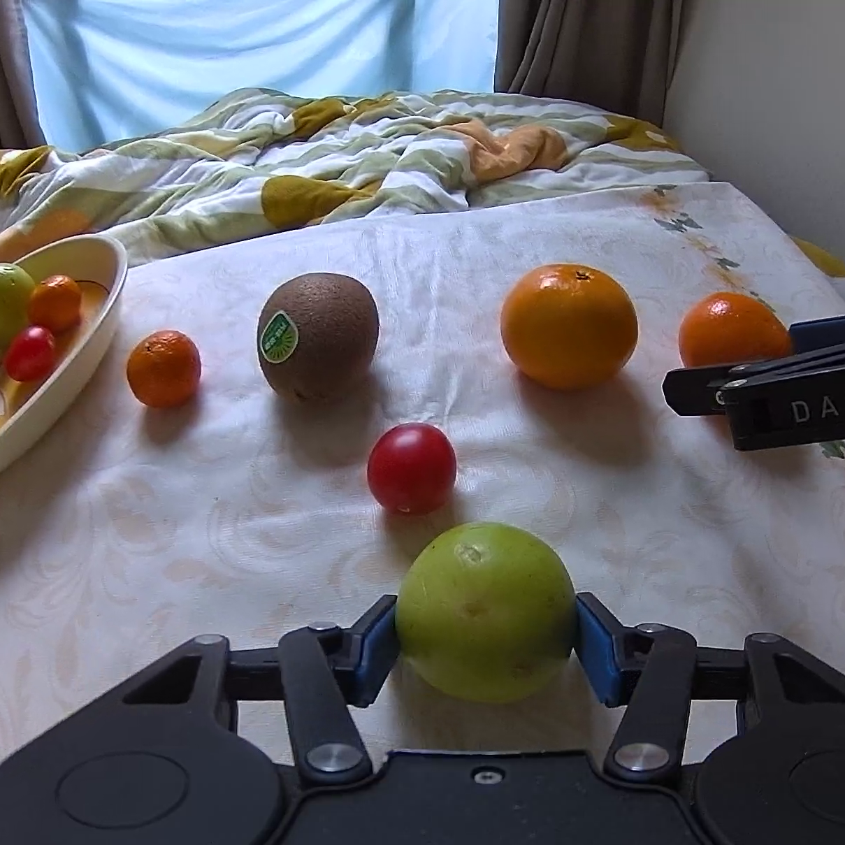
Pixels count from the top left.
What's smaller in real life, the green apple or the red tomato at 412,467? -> The red tomato
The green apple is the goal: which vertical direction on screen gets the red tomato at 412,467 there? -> Down
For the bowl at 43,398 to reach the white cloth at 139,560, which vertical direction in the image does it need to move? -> Down
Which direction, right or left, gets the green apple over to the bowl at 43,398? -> Left
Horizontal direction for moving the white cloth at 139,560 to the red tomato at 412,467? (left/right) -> Right
